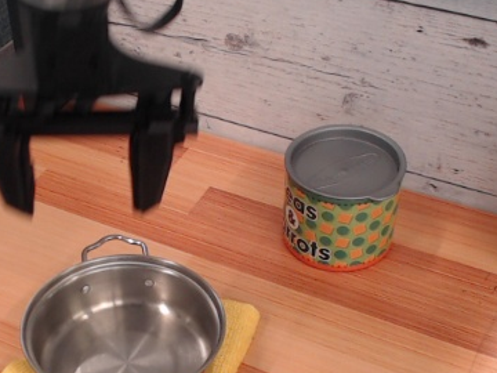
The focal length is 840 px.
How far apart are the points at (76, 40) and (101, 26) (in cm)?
1.1
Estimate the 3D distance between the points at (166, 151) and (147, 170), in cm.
1.3
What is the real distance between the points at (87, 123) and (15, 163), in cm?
3.4
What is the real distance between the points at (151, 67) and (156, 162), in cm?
4.0
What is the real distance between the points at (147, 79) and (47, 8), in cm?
5.7
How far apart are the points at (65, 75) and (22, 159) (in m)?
0.051
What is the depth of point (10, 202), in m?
0.367
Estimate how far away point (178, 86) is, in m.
0.340
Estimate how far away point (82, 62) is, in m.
0.322
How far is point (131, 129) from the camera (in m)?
0.356
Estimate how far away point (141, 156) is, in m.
0.355
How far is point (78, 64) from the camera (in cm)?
32.2
